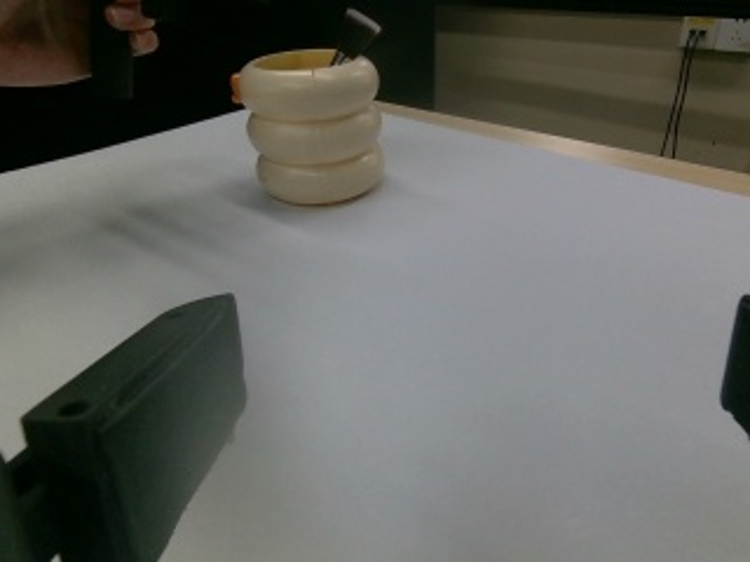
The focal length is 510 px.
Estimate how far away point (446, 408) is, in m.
0.218
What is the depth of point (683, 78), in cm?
131.8
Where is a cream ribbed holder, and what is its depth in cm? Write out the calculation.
Position in the image: (315, 122)
Endpoints: (249, 130), (380, 122)
Apparent size = √((380 - 249)² + (130 - 122)²) = 131 px
Real size ≈ 9.6 cm
Distance = focal length · real size / apparent size = 510 · 9.6 / 131 = 37.4 cm
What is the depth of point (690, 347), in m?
0.244
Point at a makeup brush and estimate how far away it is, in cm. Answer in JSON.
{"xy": [359, 29], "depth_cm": 36.7}
